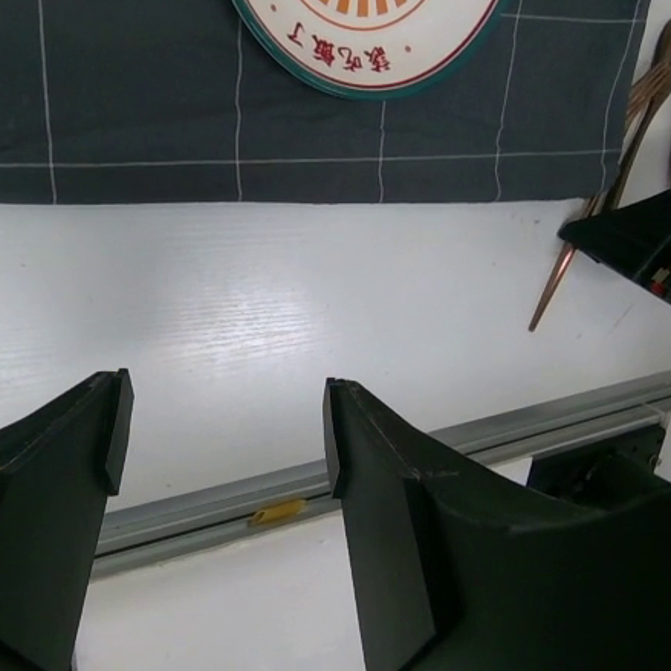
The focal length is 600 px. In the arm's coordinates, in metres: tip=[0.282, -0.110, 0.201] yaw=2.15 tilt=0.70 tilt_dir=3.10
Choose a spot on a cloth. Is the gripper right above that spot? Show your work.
Cloth: pixel (58, 75)
Going straight down, the gripper lands at: (77, 244)
Error right in the picture ≈ -0.003 m
Error up in the picture ≈ 0.082 m
Picture right, in the arm's axes = (cos(yaw), sin(yaw)) = (cos(2.15), sin(2.15)) = (-0.547, 0.837)
Picture up, in the arm's axes = (-sin(yaw), cos(yaw)) = (-0.837, -0.547)
Move = error right * picture right + error up * picture up = -0.003 * (-0.547, 0.837) + 0.082 * (-0.837, -0.547) = (-0.067, -0.047) m
Goal = tip + move = (0.282, -0.110) + (-0.067, -0.047) = (0.215, -0.157) m
Distance to move = sqrt((-0.067)^2 + (-0.047)^2) = 0.082 m
Lined up (within 0.02 m)? 0.082 >= 0.02, so no
